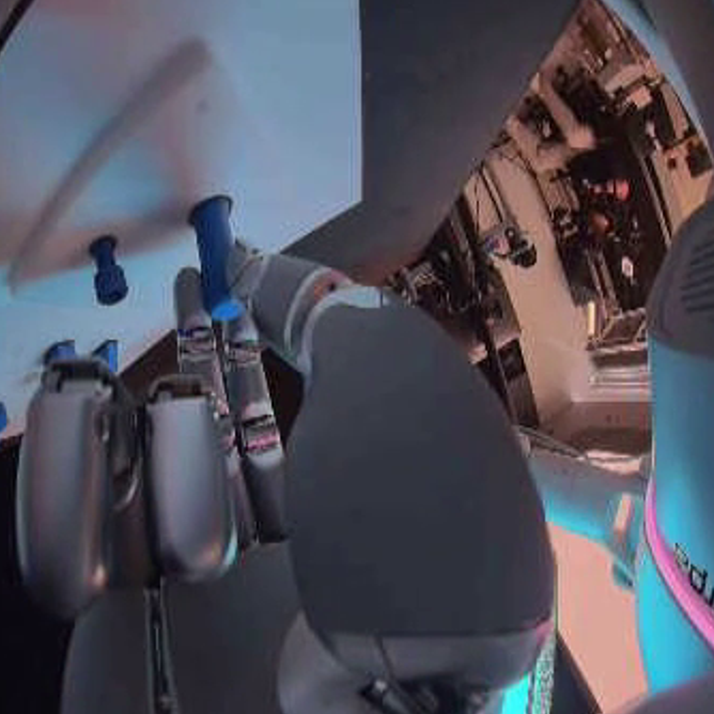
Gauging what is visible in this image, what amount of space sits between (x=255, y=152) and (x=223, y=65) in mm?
44

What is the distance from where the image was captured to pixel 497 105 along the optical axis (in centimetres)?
18.3

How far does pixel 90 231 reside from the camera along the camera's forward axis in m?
0.077

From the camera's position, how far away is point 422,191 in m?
0.280

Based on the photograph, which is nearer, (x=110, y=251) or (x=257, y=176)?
(x=110, y=251)

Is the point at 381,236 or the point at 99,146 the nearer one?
the point at 99,146

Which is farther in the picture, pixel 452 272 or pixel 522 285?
pixel 522 285

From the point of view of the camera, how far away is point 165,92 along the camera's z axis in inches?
2.39

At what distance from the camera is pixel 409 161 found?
0.207 metres

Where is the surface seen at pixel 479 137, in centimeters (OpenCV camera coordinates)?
(11.4, -15.4, 22.2)

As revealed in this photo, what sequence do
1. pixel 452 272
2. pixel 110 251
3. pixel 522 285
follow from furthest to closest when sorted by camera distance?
pixel 522 285 → pixel 452 272 → pixel 110 251

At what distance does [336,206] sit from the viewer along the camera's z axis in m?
0.213

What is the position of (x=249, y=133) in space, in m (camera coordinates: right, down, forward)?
(-0.041, -0.074, 0.100)

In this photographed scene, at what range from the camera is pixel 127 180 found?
74mm

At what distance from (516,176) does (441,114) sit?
3.002 metres

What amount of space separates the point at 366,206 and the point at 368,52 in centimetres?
14.9

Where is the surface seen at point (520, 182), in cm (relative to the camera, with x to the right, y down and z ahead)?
(162.2, -133.2, 242.6)

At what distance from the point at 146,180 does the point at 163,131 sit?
19mm

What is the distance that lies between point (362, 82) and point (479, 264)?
1.771 feet

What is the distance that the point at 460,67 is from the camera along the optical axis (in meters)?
0.130

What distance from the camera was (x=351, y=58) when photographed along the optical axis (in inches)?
3.74

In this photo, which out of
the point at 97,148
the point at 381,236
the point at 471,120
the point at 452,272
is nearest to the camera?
the point at 97,148

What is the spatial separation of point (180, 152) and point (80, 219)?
0.142 ft
